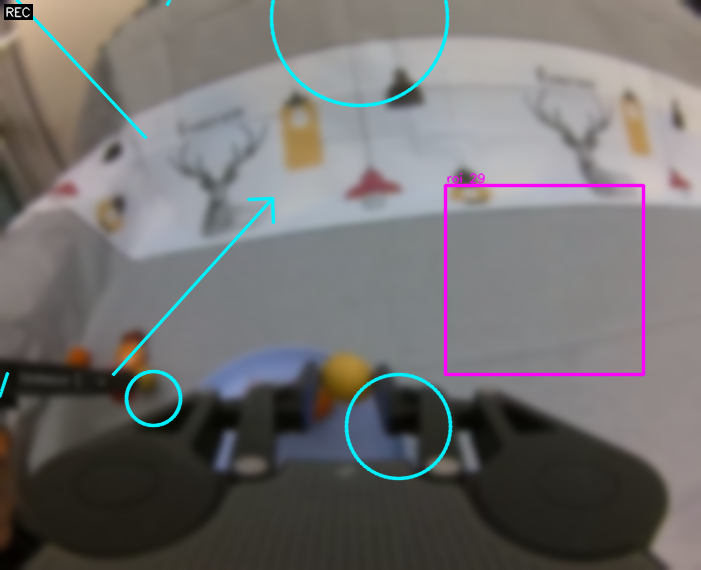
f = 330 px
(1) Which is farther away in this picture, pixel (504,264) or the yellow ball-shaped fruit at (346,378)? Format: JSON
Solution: {"estimate": "pixel (504,264)"}
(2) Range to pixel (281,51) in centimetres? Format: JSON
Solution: {"estimate_cm": 41.2}
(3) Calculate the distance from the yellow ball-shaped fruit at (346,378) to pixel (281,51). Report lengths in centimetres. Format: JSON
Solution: {"estimate_cm": 51.7}
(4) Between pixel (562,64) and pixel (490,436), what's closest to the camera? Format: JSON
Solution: {"estimate": "pixel (490,436)"}
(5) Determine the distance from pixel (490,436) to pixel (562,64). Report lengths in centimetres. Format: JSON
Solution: {"estimate_cm": 60.8}
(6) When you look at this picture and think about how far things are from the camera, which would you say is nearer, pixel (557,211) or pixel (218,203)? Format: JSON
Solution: {"estimate": "pixel (557,211)"}
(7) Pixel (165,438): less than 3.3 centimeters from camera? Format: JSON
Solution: {"estimate": false}
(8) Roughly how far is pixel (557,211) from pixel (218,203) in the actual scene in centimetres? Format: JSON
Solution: {"estimate_cm": 52.0}
